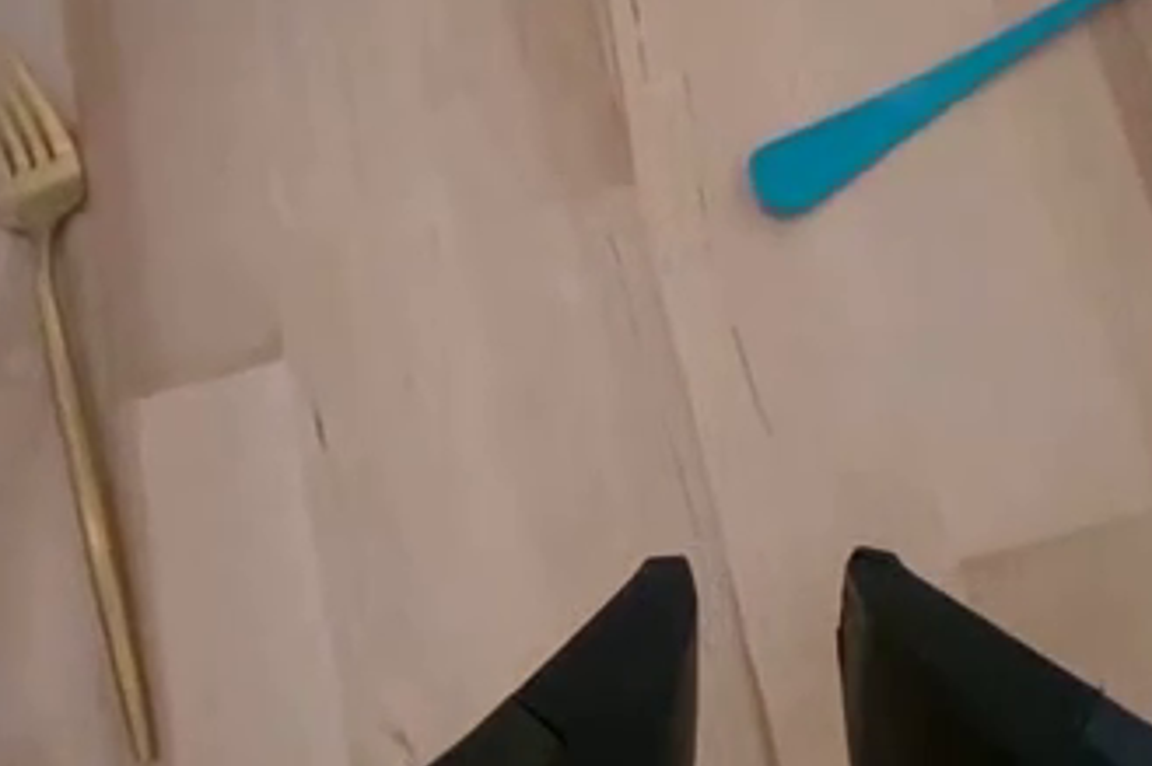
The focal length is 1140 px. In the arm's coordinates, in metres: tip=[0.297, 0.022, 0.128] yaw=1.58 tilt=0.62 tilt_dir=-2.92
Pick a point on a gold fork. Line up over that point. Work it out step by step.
Gold fork: pixel (29, 152)
Spot straight below the gripper: (819, 643)
Offset right in the picture ≈ -0.199 m
Offset up in the picture ≈ 0.126 m
Picture right, in the arm's axes = (cos(yaw), sin(yaw)) = (cos(1.58), sin(1.58)) = (-0.009, 1.000)
Picture up, in the arm's axes = (-sin(yaw), cos(yaw)) = (-1.000, -0.009)
Move = offset right * picture right + offset up * picture up = -0.199 * (-0.009, 1.000) + 0.126 * (-1.000, -0.009) = (-0.124, -0.200) m
Target = tip + move = (0.297, 0.022) + (-0.124, -0.200) = (0.173, -0.178) m
Distance to move = sqrt((-0.124)^2 + (-0.200)^2) = 0.235 m
Already lined up (within 0.02 m)? 0.235 >= 0.02, so no
